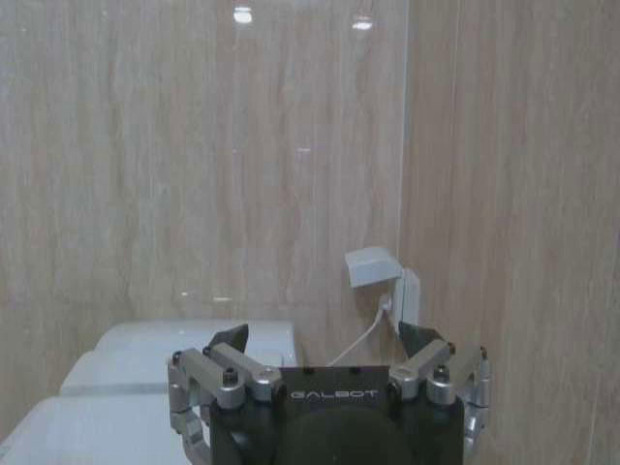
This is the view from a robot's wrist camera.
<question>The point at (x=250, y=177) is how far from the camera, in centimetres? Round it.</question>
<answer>75</answer>
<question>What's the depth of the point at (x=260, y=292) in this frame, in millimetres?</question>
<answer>787</answer>
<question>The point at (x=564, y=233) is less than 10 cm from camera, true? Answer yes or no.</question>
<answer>No.</answer>
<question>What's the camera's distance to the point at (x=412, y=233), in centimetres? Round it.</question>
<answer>69</answer>
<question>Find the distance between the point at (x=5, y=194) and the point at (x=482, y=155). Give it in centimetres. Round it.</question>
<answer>102</answer>
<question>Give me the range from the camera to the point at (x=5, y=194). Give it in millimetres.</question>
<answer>737</answer>
